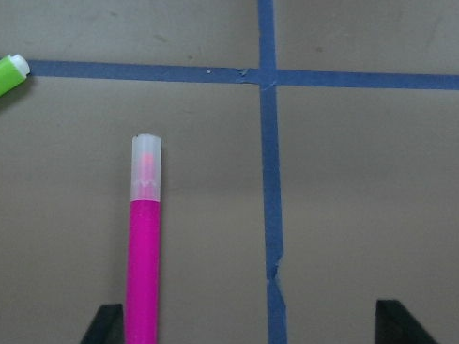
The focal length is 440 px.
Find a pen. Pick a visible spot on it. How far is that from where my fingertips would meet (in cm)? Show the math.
Where the fingertips would meet: at (247, 315), depth ≈ 16.0 cm
Pen: at (141, 289), depth ≈ 21.4 cm
Ahead = object depth - fingertip depth = 21.4 - 16.0 = 5.4 cm
Right of the fingertips ≈ -4.8 cm
Down from the fingertips ≈ 0.7 cm
Straight-line distance = √(ahead² + right² + down²) = √(5.4² + (-4.8)² + 0.7²) = 7.3 cm
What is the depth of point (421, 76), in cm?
26.9
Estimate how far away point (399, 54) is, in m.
0.27
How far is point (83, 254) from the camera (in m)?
0.23
